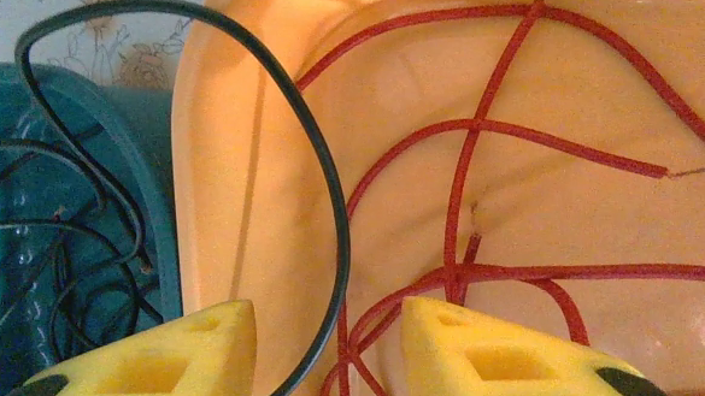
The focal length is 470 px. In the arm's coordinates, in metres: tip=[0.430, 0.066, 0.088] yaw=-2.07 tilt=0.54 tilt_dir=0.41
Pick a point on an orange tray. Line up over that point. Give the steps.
Orange tray: at (234, 154)
Going straight down, the gripper lands at: (414, 227)
Gap right in the image ≈ -0.033 m
Gap up in the image ≈ 0.030 m
Image right, in the arm's axes = (cos(yaw), sin(yaw)) = (cos(-2.07), sin(-2.07)) = (-0.479, -0.878)
Image up, in the arm's axes = (-sin(yaw), cos(yaw)) = (0.878, -0.479)
Move = gap right × image right + gap up × image up = -0.033 × (-0.479, -0.878) + 0.030 × (0.878, -0.479) = (0.042, 0.015) m
Goal = tip + move = (0.430, 0.066) + (0.042, 0.015) = (0.472, 0.081) m
Distance to move = √(0.042² + 0.015²) = 0.045 m
Lined up already (within 0.02 m)? 0.045 ≥ 0.02, so no
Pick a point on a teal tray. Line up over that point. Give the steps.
Teal tray: at (162, 169)
Going straight down, the gripper lands at: (414, 227)
Gap right in the image ≈ -0.050 m
Gap up in the image ≈ 0.026 m
Image right, in the arm's axes = (cos(yaw), sin(yaw)) = (cos(-2.07), sin(-2.07)) = (-0.479, -0.878)
Image up, in the arm's axes = (-sin(yaw), cos(yaw)) = (0.878, -0.479)
Move = gap right × image right + gap up × image up = -0.050 × (-0.479, -0.878) + 0.026 × (0.878, -0.479) = (0.047, 0.031) m
Goal = tip + move = (0.430, 0.066) + (0.047, 0.031) = (0.477, 0.097) m
Distance to move = √(0.047² + 0.031²) = 0.056 m
Lined up already (within 0.02 m)? 0.056 ≥ 0.02, so no
